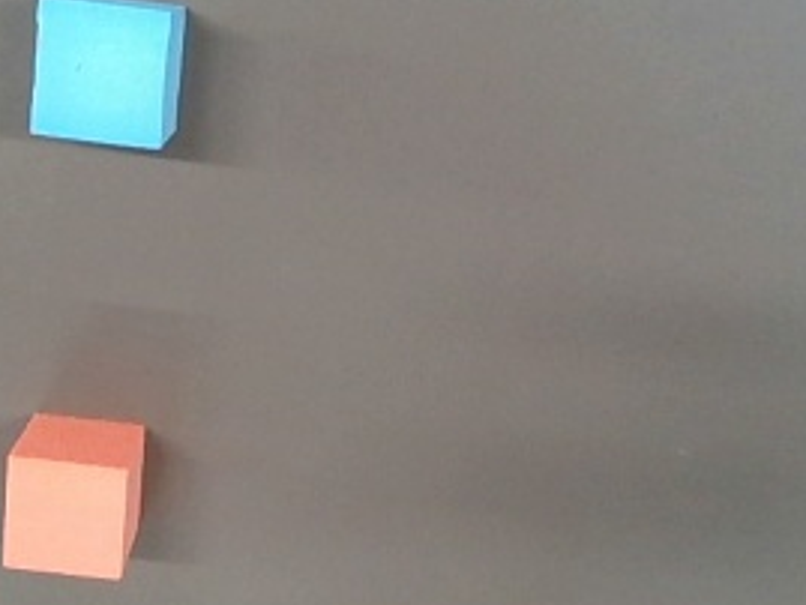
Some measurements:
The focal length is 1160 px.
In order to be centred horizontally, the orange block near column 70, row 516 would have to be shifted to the right.
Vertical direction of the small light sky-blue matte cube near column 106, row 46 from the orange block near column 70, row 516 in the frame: up
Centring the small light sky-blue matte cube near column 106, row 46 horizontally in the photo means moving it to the right.
